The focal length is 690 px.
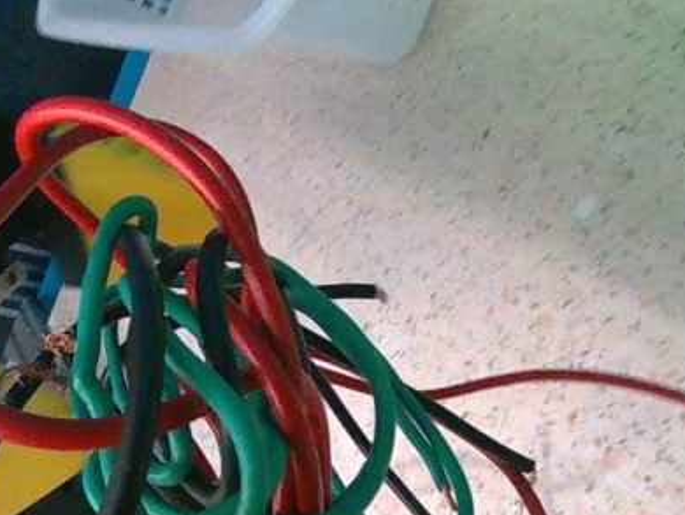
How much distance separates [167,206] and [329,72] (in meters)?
0.234

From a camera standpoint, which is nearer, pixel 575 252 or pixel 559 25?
pixel 575 252

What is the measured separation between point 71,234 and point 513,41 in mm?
211

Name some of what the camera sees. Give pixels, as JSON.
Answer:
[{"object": "cables", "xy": [169, 394]}]

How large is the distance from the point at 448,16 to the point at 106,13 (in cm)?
30.3

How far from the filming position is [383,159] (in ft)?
1.182

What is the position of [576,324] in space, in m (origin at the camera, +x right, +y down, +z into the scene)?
(0.087, 0.025, 0.261)

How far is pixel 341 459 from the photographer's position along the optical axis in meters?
0.327

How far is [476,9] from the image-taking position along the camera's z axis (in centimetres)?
33.9

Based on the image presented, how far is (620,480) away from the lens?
235mm

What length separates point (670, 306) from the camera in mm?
240

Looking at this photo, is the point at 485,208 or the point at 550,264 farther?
the point at 485,208

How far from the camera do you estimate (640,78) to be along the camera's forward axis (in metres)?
0.270

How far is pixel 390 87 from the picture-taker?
1.213 ft

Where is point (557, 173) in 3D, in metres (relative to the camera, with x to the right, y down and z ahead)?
(0.085, -0.033, 0.285)

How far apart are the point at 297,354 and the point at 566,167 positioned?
0.222 meters

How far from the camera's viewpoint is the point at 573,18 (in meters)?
0.298

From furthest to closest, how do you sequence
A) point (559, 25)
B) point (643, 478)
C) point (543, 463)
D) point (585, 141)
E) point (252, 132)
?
1. point (252, 132)
2. point (559, 25)
3. point (585, 141)
4. point (543, 463)
5. point (643, 478)
